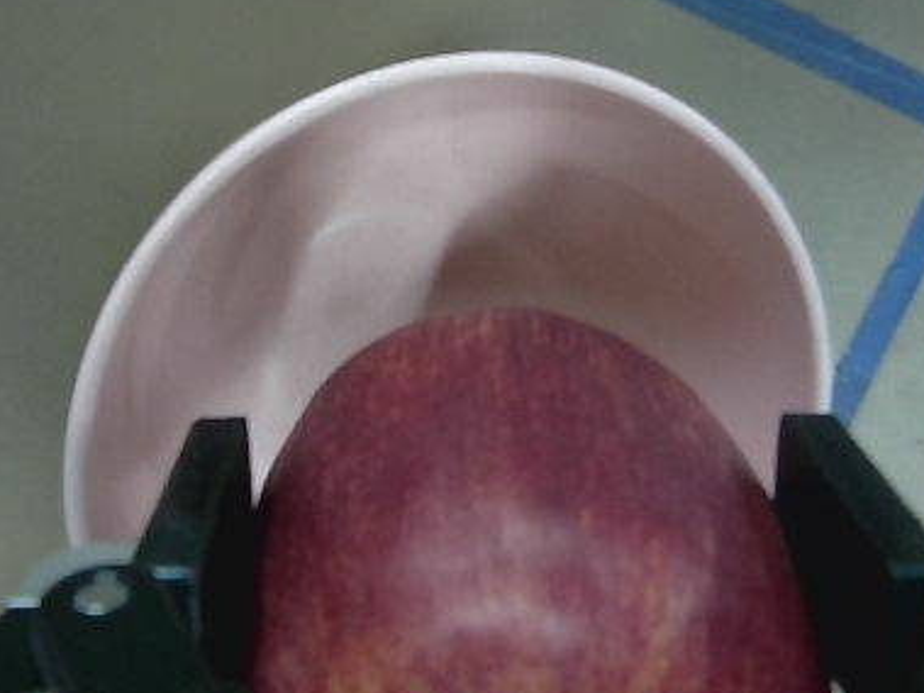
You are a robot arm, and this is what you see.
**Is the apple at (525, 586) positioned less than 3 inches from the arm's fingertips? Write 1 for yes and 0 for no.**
1

